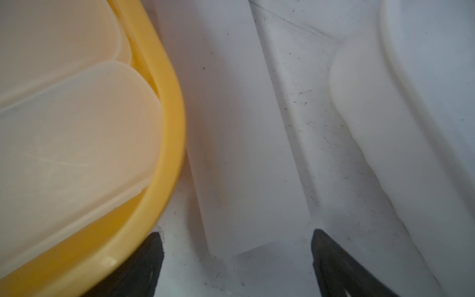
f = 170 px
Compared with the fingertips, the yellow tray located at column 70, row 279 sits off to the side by 4.9 centimeters to the left.
